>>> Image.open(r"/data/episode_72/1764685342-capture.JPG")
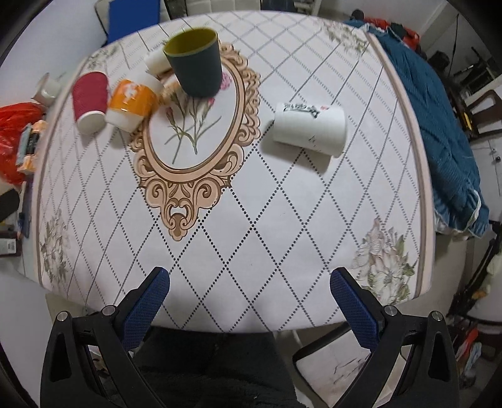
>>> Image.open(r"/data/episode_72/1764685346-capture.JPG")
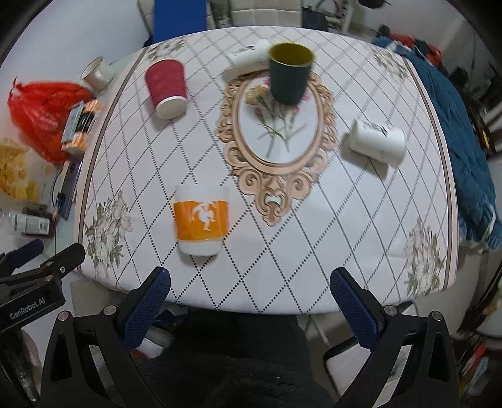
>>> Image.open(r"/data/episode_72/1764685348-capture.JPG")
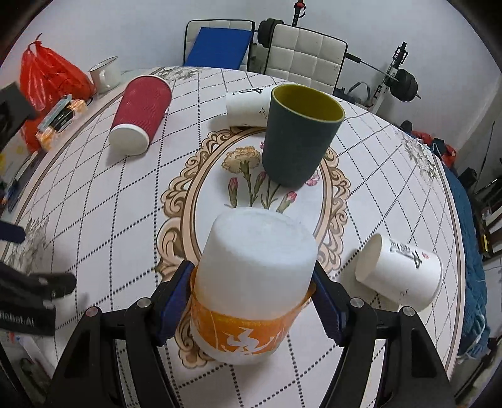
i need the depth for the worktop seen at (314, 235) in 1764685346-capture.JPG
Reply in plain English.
The estimated depth of the worktop seen at (314, 235) in 1764685346-capture.JPG from the camera is 28.2 centimetres.
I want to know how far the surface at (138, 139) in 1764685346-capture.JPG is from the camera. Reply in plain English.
The camera is separated from the surface at (138, 139) in 1764685346-capture.JPG by 33.3 centimetres.
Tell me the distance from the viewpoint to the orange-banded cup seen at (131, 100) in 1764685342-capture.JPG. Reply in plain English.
From the lens, the orange-banded cup seen at (131, 100) in 1764685342-capture.JPG is about 20.5 centimetres away.
